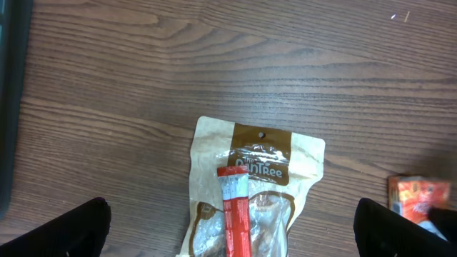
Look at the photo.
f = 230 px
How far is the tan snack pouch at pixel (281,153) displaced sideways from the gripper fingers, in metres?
0.060 metres right.

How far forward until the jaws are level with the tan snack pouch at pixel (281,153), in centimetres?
15.7 centimetres.

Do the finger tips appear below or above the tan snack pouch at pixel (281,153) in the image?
Below.

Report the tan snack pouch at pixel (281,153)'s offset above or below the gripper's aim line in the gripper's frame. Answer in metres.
0.071 metres down.

